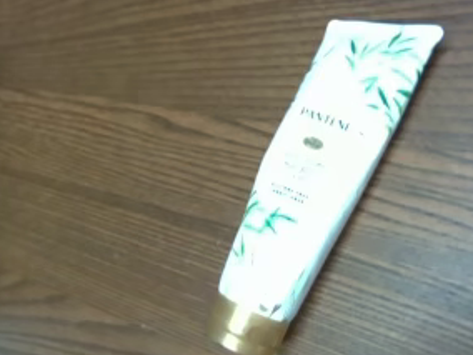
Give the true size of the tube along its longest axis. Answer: Around 215 mm long.
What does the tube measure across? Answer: 62 mm or so.
